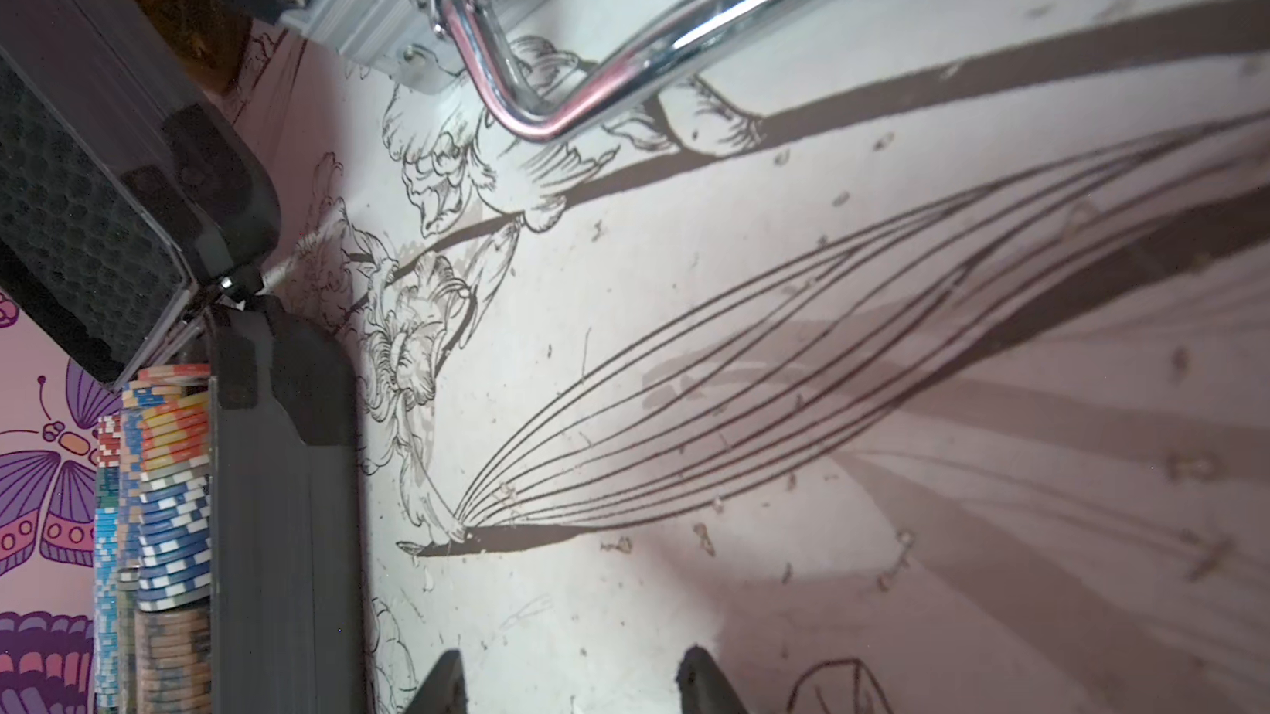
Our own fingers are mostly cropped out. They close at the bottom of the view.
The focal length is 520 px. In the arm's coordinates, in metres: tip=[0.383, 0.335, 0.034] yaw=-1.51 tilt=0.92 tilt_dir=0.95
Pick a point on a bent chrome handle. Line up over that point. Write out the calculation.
Bent chrome handle: pixel (685, 50)
Going straight down, the gripper lands at: (651, 644)
Error right in the image ≈ 0.017 m
Error up in the image ≈ 0.109 m
Image right, in the arm's axes = (cos(yaw), sin(yaw)) = (cos(-1.51), sin(-1.51)) = (0.061, -0.998)
Image up, in the arm's axes = (-sin(yaw), cos(yaw)) = (0.998, 0.061)
Move = error right × image right + error up × image up = 0.017 × (0.061, -0.998) + 0.109 × (0.998, 0.061) = (0.110, -0.010) m
Target = tip + move = (0.383, 0.335) + (0.110, -0.010) = (0.493, 0.325) m
Length of the move = √(0.110² + (-0.010)²) = 0.110 m
Lined up to begin with (within 0.02 m)? 0.110 ≥ 0.02, so no
